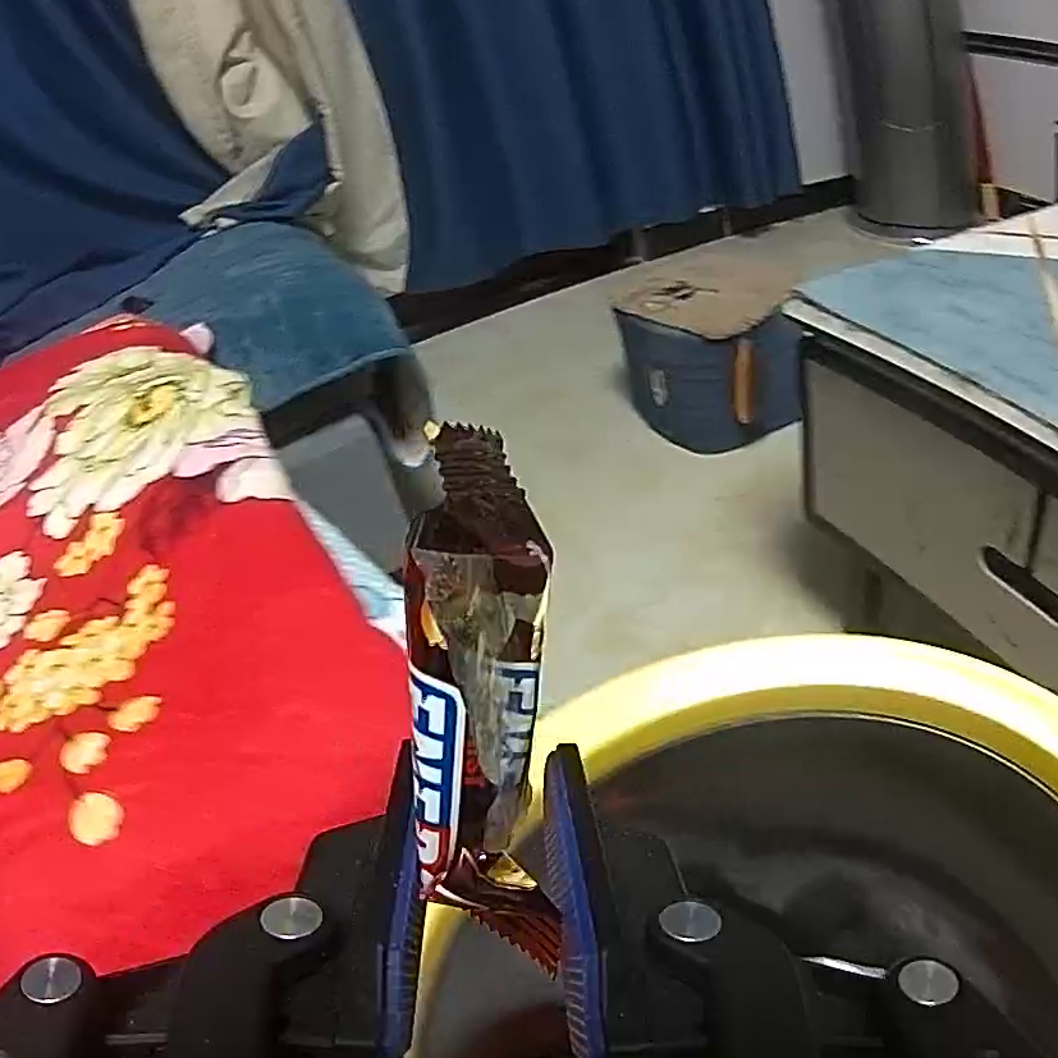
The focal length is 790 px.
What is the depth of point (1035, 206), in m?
1.669
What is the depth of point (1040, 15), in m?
1.253
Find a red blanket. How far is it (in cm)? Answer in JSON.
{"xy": [164, 695], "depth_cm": 23.5}
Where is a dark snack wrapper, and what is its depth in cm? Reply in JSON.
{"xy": [477, 580], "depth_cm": 8.7}
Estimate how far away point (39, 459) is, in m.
0.437
